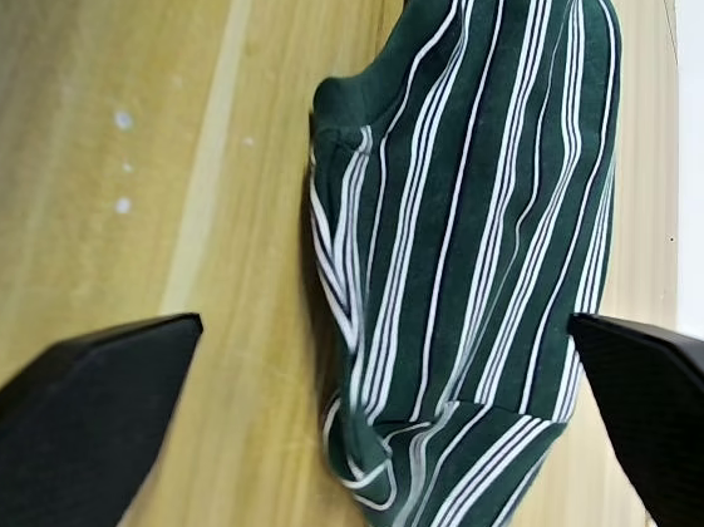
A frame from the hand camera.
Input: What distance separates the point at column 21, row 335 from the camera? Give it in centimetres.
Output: From the viewpoint of this photo, the point at column 21, row 335 is 9.0 centimetres away.
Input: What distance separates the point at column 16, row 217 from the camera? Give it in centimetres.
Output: From the viewpoint of this photo, the point at column 16, row 217 is 9.2 centimetres away.
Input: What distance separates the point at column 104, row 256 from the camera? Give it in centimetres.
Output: From the viewpoint of this photo, the point at column 104, row 256 is 10.4 centimetres away.
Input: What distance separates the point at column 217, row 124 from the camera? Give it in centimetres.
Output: From the viewpoint of this photo, the point at column 217, row 124 is 13.0 centimetres away.
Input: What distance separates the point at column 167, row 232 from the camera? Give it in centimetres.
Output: From the viewpoint of this photo, the point at column 167, row 232 is 11.6 centimetres away.
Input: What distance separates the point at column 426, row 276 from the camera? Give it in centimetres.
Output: From the viewpoint of this photo, the point at column 426, row 276 is 16.7 centimetres away.
